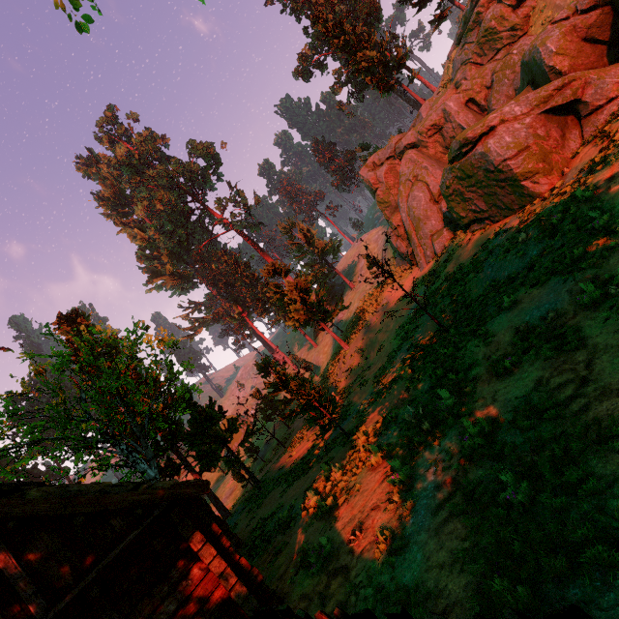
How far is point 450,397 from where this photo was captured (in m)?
8.72

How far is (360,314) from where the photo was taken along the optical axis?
3328 cm

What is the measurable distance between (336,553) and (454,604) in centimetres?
391

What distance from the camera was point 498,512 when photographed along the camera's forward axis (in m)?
4.73

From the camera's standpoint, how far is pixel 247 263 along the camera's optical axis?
55.9 metres

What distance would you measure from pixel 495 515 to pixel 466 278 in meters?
12.0

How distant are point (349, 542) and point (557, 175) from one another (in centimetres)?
1720

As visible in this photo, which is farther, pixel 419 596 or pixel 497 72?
pixel 497 72

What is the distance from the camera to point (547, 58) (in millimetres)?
15484

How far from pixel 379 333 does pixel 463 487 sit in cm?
1858

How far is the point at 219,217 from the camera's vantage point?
199 feet

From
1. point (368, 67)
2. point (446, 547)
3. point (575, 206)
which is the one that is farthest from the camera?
point (368, 67)

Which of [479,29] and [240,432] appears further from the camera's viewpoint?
[240,432]

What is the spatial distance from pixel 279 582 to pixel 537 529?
735 cm

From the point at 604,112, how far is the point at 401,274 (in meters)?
18.1

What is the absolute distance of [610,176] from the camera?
988cm

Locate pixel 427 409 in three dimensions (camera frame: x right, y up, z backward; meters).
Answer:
(3.71, -3.16, -9.78)

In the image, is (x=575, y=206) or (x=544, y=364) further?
(x=575, y=206)

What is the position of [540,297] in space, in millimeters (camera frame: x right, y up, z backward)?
(6981, 366, -9367)

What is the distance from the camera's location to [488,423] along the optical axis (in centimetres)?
674

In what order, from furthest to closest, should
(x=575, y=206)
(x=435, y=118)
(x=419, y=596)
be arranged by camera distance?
(x=435, y=118) > (x=575, y=206) > (x=419, y=596)

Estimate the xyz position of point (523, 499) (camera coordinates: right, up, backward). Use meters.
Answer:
(3.10, -2.75, -4.48)

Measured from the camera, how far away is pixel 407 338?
18.0 metres
